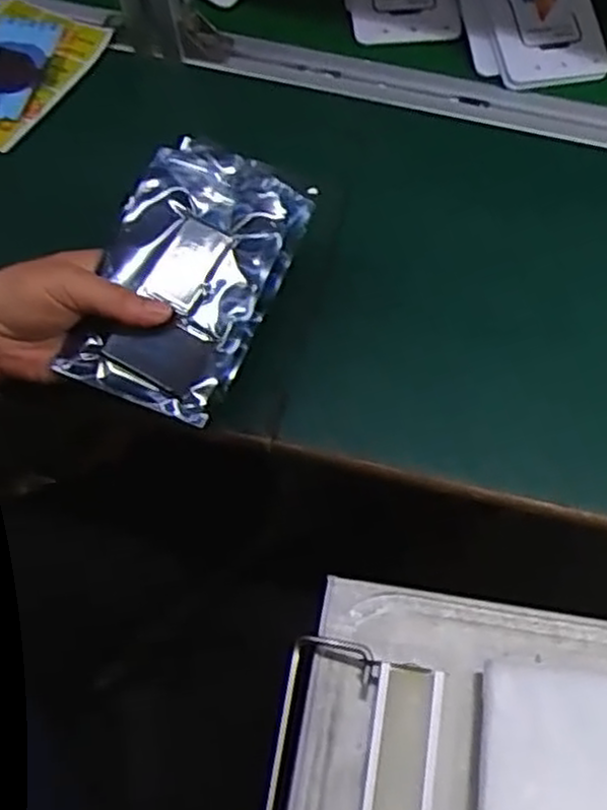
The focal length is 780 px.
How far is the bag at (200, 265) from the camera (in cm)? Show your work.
Edges: (240, 154), (130, 403)
Physical size ≈ 15.6 cm
Size in the image = sqrt((240 - 130)^2 + (403 - 154)^2) = 272 px
Distance = focal length * physical size / size in the image = 780 * 15.6 / 272 = 44.7 cm
